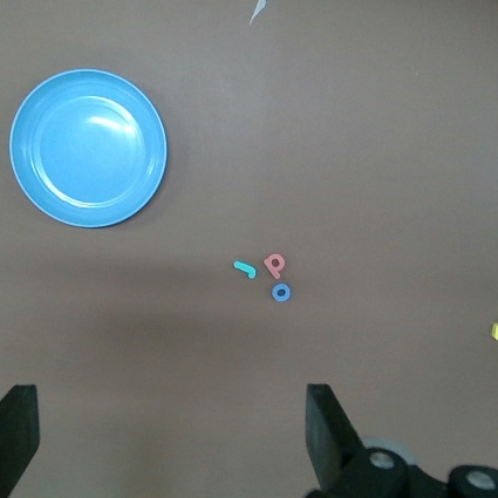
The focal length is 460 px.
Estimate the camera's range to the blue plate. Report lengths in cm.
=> ~59.4 centimeters
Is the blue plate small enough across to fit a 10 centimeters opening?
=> No
